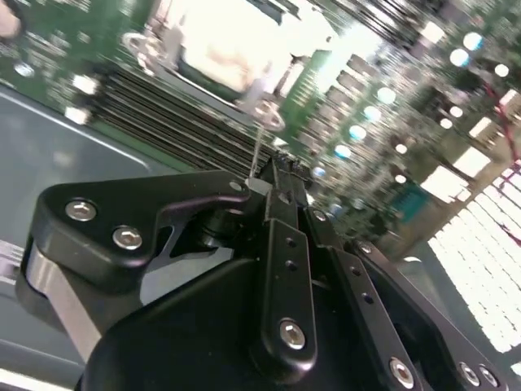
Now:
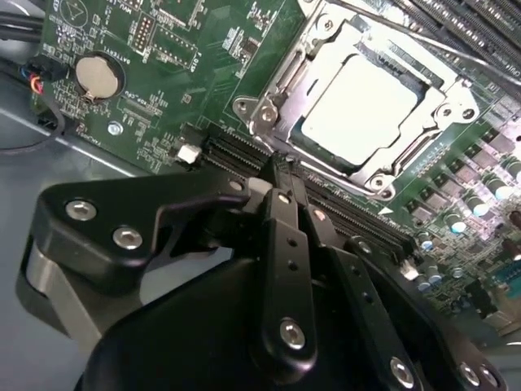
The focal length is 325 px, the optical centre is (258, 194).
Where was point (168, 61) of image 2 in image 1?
[64, 2]
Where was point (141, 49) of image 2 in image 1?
out of view
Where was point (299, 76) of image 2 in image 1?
[171, 7]
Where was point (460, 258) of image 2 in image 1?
[357, 189]
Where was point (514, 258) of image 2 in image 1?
[397, 180]
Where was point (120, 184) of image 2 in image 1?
on the gripper
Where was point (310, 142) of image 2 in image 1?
[196, 73]
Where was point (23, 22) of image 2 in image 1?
out of view
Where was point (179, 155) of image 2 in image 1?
[76, 85]
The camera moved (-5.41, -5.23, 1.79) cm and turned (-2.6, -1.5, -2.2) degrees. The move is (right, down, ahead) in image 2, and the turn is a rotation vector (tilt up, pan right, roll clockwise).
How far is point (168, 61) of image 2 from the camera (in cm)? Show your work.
Match in image 1: (64, 2)
Lens distortion: small
With the camera's turn undone = (64, 2) rotated by (2.6, 1.5, 2.2) degrees = (78, -23)
Disparity in x = 78 − 168 = -90 px
Pixels from centre = 78 − 258 = -180 px
Depth = (focal length × move right − pixels from centre × move ahead) ÷ disparity = (325 × (-5.41) − (-180) × 1.79) ÷ (-90) = (-1758.25 − (-322.2)) ÷ (-90) = -1436.05 ÷ (-90) = 16.0 cm
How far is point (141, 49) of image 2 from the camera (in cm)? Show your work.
Match in image 1: out of view, so can't triangulate
Depth ≈ 14.8 cm
